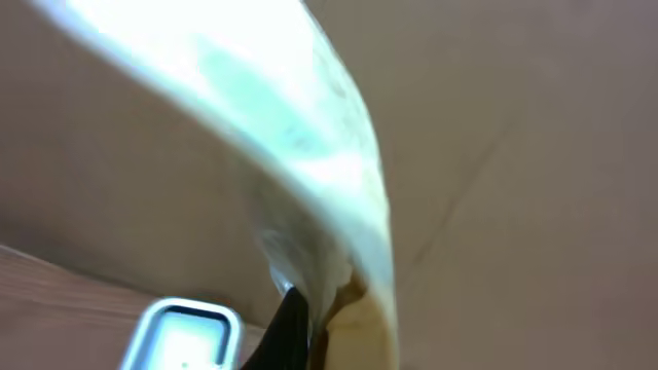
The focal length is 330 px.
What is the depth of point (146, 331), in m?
0.297
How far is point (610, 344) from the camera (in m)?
0.380
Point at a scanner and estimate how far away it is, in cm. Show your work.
Location: (185, 334)
Edges: (133, 333), (242, 333)
Span in pixels = 242 - 133 = 109 px
Actual span ≈ 9.5 cm
Distance = focal length * actual span / span in pixels = 330 * 9.5 / 109 = 28.8 cm
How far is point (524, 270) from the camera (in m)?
0.336
